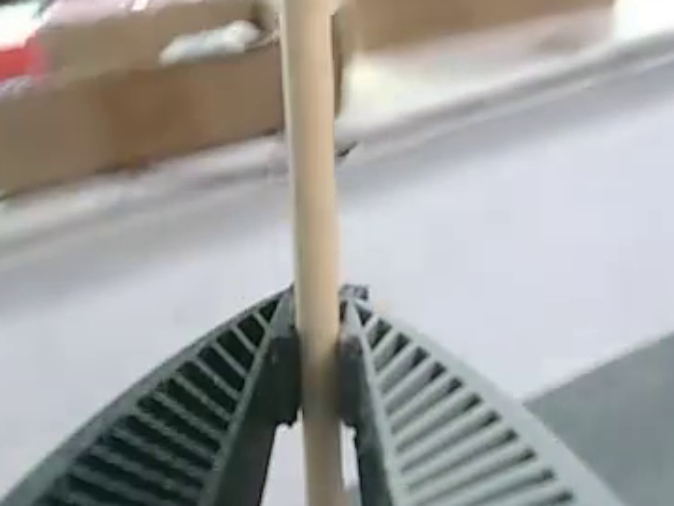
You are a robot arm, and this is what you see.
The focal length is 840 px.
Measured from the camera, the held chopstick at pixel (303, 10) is 0.112 m away.
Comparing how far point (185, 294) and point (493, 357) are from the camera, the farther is point (493, 357).
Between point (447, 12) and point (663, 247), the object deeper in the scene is point (663, 247).
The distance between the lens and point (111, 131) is 0.403 m.
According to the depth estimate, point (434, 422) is 0.101 m from the camera.
